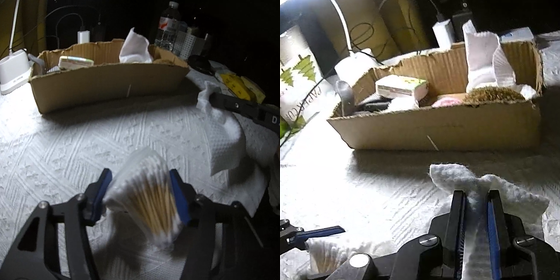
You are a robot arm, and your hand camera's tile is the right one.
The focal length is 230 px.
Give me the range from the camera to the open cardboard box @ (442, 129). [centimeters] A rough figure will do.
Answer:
~21 cm
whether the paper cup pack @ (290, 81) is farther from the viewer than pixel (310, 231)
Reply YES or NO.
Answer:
YES
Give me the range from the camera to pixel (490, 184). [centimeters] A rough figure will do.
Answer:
~11 cm
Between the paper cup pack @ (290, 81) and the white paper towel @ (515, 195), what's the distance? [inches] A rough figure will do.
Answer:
~19 in
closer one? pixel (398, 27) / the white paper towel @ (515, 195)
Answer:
the white paper towel @ (515, 195)
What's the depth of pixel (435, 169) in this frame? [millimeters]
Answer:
~123 mm
